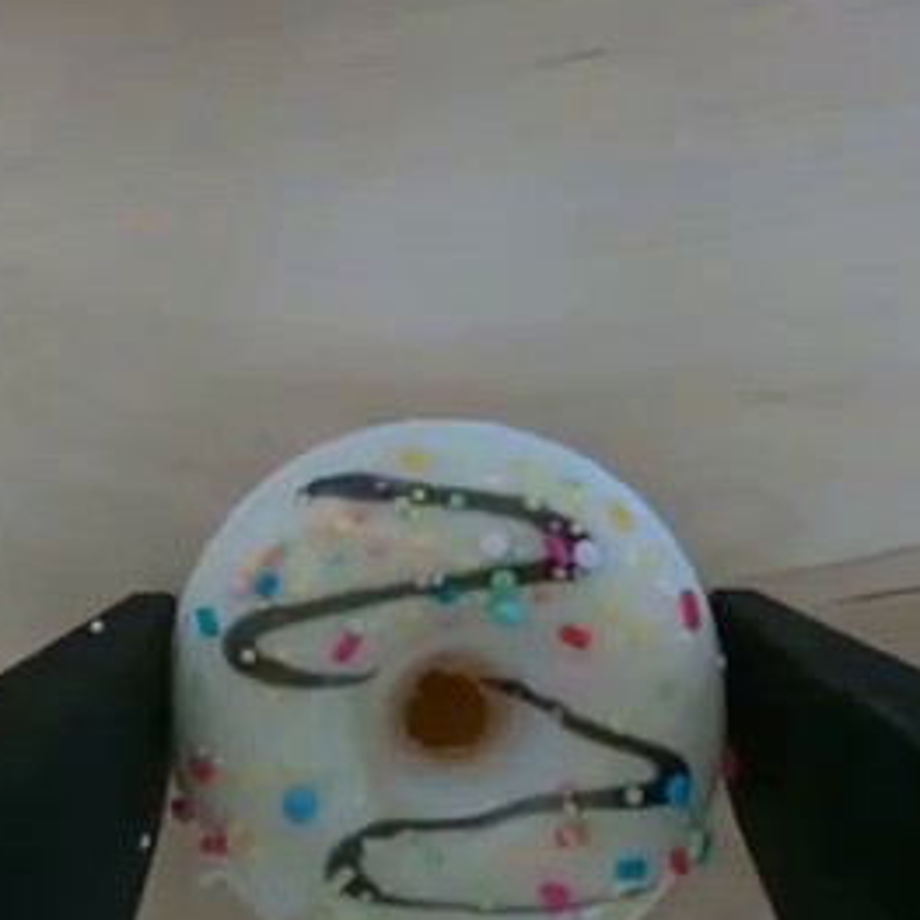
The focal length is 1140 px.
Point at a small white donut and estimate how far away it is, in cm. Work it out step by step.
Location: (446, 701)
Edge pixels: (176, 708), (722, 708)
Span in the image = 722 - 176 = 546 px
True span ≈ 4.4 cm
Distance from the camera = focal length × true span / span in the image = 1140 × 4.4 / 546 = 9.2 cm
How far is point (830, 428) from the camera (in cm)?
11.2
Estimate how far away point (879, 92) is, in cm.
11.2
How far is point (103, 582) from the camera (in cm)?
11.2
